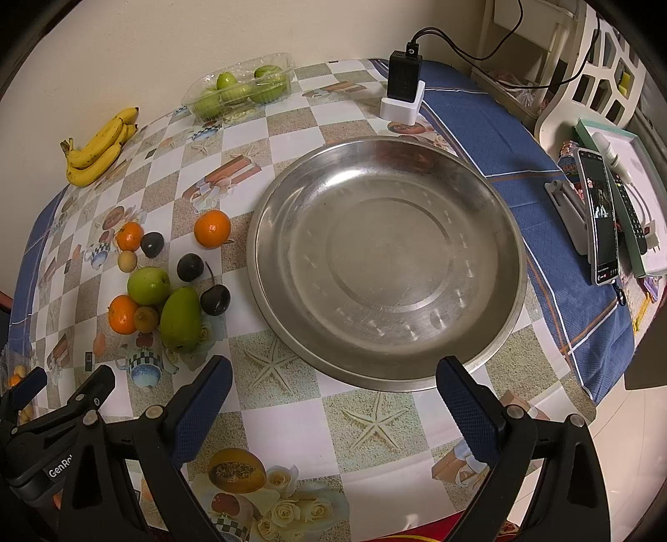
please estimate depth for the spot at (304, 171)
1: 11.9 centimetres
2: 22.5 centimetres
2: 22.5 centimetres
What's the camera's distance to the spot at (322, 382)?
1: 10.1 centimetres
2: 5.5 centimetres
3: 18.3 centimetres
3: 18.3 centimetres
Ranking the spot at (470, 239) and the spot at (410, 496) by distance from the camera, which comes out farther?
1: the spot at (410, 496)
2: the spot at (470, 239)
2: the spot at (470, 239)
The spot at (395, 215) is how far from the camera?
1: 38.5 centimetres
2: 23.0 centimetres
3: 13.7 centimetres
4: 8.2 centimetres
2: 23.0 centimetres
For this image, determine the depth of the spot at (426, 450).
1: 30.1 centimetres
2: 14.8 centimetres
2: 14.8 centimetres
